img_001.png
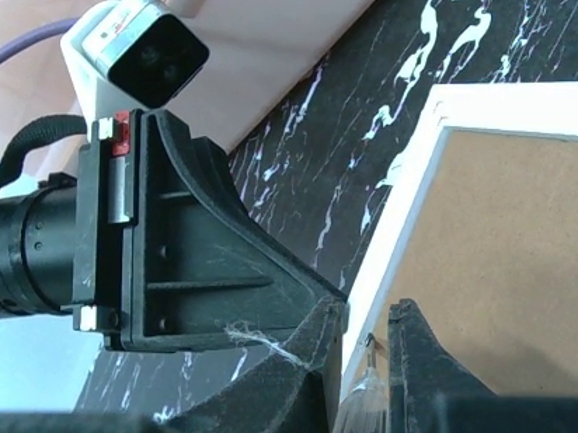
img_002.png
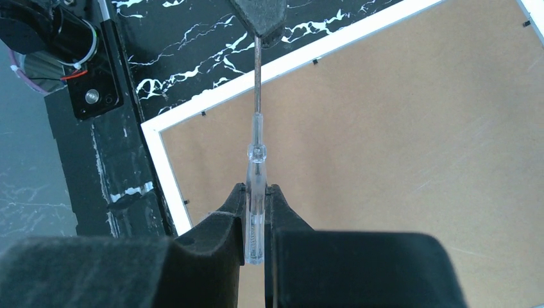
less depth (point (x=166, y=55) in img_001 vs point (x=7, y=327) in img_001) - point (x=166, y=55) in img_001
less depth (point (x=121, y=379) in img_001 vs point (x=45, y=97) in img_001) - point (x=45, y=97) in img_001
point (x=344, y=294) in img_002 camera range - 0.030m
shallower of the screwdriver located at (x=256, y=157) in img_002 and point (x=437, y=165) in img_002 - the screwdriver located at (x=256, y=157) in img_002
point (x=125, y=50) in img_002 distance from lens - 0.374m
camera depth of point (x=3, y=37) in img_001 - 0.435m
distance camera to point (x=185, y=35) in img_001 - 0.296m
